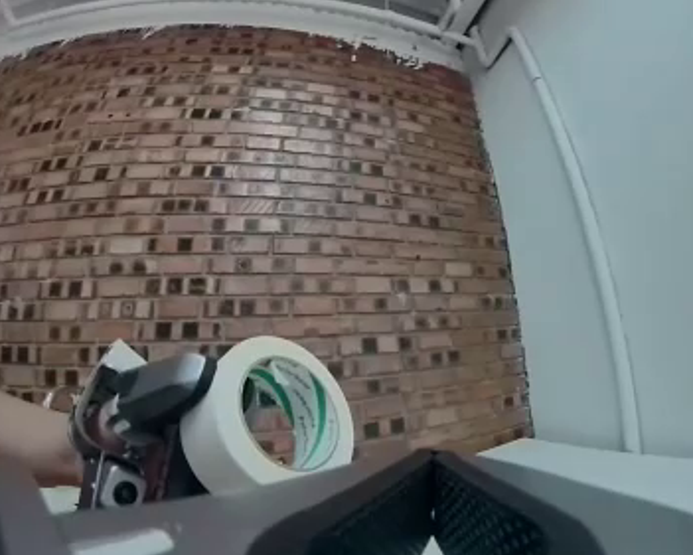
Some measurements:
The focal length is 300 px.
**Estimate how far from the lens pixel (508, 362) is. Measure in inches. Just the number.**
35.3

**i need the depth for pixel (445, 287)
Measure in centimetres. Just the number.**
94.2

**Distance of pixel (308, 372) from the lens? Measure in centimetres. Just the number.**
20.9

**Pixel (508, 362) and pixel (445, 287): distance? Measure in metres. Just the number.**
0.353

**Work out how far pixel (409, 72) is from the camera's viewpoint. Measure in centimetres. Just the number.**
123.8

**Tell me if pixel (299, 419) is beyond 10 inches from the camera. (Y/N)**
N

